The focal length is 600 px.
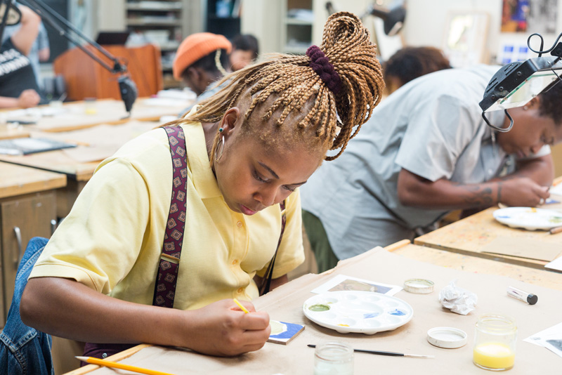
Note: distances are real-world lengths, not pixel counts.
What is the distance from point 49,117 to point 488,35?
137 inches

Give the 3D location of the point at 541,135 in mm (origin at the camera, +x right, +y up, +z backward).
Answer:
(905, 180, -2082)

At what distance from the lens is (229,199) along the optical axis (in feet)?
4.00

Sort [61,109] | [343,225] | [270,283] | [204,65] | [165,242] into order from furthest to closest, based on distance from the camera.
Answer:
1. [61,109]
2. [204,65]
3. [343,225]
4. [270,283]
5. [165,242]

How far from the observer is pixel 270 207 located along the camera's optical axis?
1392mm

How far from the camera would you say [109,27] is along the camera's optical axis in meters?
6.83

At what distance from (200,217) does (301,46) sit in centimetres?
535

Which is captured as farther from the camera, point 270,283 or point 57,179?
point 57,179

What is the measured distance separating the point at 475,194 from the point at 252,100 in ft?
4.02

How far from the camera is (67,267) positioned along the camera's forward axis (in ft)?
3.39

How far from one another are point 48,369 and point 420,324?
73 centimetres

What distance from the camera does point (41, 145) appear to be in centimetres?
293

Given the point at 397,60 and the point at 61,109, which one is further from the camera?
the point at 61,109

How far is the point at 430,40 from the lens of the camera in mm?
5273

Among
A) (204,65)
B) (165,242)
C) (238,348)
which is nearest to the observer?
(238,348)

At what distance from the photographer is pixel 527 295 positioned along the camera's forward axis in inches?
50.5

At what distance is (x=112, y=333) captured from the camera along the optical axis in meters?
1.04

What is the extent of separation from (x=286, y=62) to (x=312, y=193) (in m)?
1.20

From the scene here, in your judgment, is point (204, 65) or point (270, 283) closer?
point (270, 283)

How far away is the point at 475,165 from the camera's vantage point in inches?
87.4

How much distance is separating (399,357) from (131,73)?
17.7ft

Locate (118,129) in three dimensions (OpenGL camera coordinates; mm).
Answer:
(-937, 334, -3447)

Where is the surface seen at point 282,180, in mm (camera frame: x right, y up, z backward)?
(2, 14, -1137)
